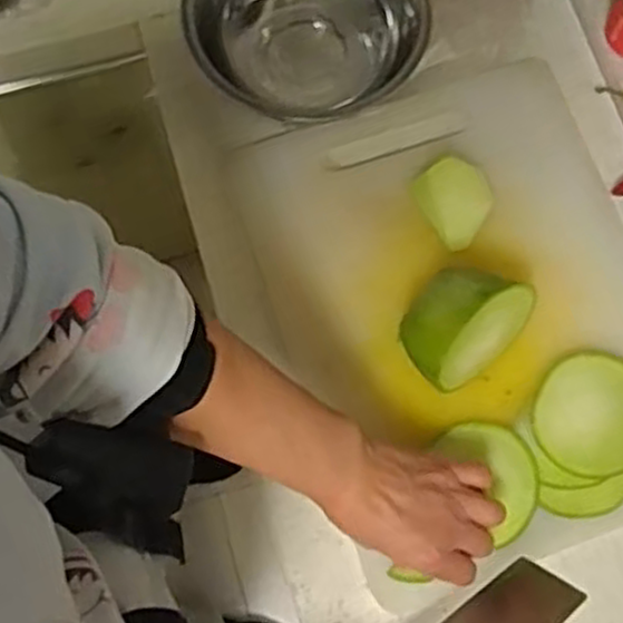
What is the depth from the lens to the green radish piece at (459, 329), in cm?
56.4
